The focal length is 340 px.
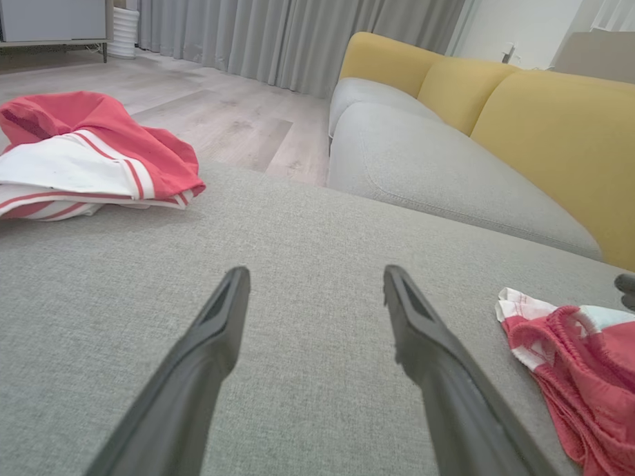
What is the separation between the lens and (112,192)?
26.3 cm

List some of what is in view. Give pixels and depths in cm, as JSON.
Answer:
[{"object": "yellow backrest", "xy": [598, 159], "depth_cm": 83.6}, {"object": "garment", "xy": [618, 394], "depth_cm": 18.3}]

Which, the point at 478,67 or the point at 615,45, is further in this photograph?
the point at 478,67

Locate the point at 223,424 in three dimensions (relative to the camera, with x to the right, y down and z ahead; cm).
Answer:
(-4.8, 9.6, 16.7)

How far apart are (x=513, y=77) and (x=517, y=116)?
0.927 feet

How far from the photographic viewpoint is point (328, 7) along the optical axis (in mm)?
3212

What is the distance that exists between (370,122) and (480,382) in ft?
3.724

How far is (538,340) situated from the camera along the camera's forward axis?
0.766 ft

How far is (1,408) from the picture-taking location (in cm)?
14.9

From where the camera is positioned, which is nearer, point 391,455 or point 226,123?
point 391,455

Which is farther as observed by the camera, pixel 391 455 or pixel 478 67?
pixel 478 67

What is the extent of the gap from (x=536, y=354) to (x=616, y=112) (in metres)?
0.932

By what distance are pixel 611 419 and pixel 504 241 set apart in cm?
30.2

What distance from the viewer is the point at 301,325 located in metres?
0.229

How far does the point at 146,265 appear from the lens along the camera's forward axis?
0.242m

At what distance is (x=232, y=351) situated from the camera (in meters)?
0.083

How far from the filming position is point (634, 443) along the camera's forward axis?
17.3cm

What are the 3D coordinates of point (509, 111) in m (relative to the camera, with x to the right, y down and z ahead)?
(0.757, -0.501, 1.334)
